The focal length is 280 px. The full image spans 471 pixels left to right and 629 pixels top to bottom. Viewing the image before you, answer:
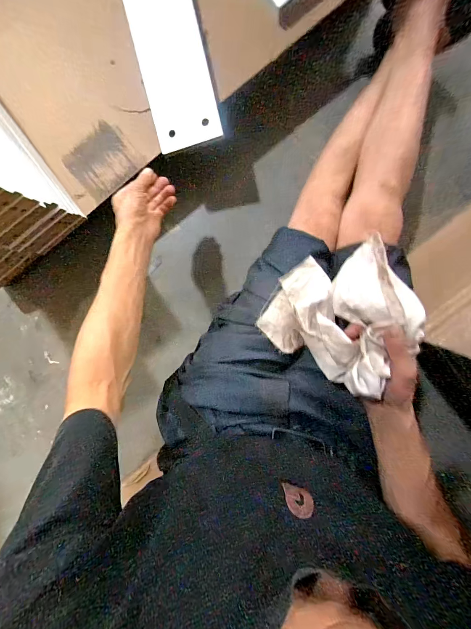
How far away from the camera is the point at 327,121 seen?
1.925 feet

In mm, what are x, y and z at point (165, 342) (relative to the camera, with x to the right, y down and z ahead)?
(-174, 68, 703)

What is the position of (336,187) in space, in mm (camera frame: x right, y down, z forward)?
(178, -223, 502)

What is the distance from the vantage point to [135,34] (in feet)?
1.644

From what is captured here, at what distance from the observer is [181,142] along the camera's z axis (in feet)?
1.701

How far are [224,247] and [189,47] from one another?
1.195 feet

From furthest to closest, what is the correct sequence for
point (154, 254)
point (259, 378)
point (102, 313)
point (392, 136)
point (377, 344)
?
1. point (154, 254)
2. point (392, 136)
3. point (259, 378)
4. point (102, 313)
5. point (377, 344)

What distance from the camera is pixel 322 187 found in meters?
0.498

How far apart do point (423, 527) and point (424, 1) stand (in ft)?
2.592

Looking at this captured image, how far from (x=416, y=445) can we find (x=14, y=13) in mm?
987

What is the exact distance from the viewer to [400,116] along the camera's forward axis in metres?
0.471

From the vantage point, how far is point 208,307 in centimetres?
66.8

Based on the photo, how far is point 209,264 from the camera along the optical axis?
65.6 centimetres

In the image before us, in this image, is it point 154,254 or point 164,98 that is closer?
point 164,98

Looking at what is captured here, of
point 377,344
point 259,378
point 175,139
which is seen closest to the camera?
point 377,344

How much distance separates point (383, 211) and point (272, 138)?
0.314m

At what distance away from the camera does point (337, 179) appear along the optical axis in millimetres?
503

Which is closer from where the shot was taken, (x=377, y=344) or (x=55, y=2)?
(x=377, y=344)

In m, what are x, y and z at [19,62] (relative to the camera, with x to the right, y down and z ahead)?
(-0.406, -0.474, 0.536)

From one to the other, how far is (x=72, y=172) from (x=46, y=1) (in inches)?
11.96

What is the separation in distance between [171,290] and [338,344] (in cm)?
44.4

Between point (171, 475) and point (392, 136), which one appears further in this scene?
point (392, 136)

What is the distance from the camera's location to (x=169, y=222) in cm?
66.5
